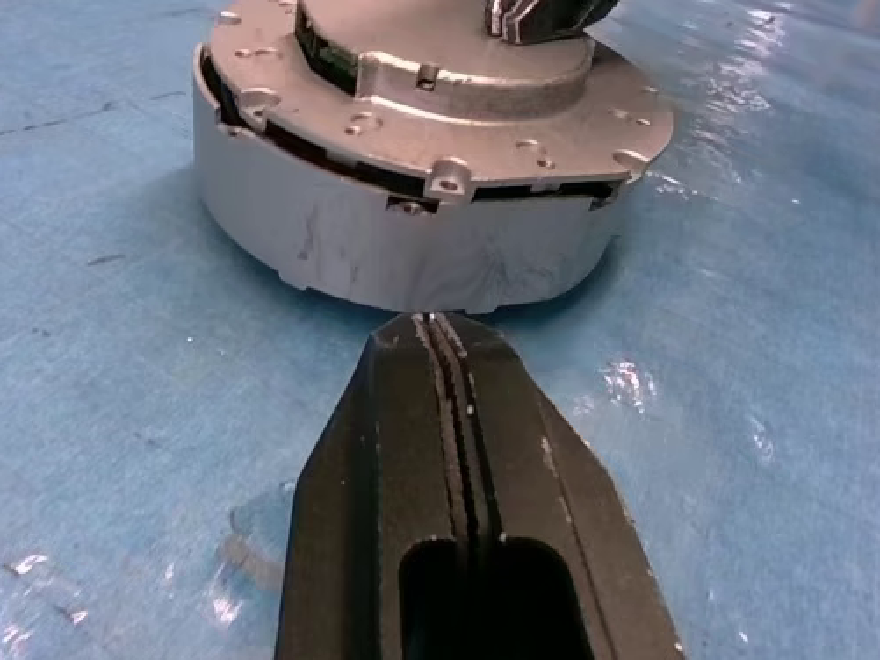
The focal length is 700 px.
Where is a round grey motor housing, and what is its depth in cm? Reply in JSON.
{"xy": [401, 158], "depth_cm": 11.1}
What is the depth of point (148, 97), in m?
0.191
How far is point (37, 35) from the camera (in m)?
0.211
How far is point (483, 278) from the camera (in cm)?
12.4
